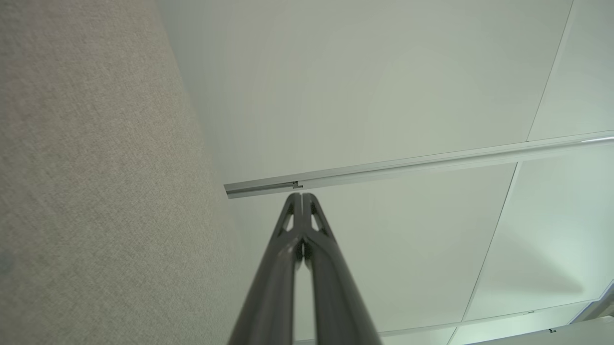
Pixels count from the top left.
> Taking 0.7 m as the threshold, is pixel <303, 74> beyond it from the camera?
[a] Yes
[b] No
[b]
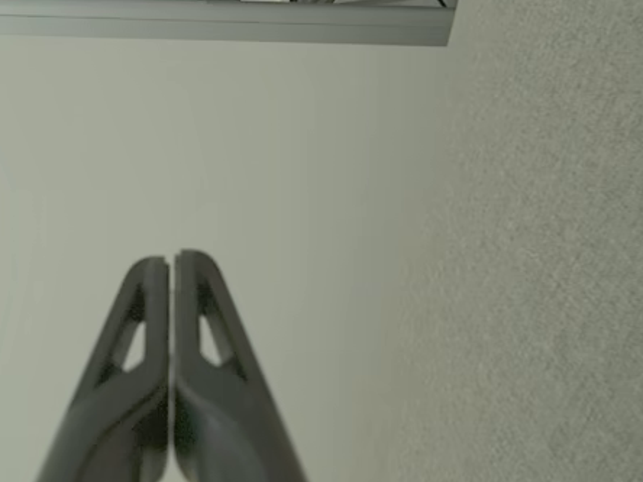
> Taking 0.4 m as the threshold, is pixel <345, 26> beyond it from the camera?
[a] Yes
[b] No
[a]
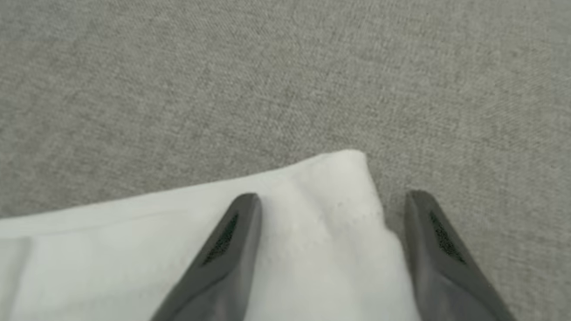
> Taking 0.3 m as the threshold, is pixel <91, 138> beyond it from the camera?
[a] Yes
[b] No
[b]
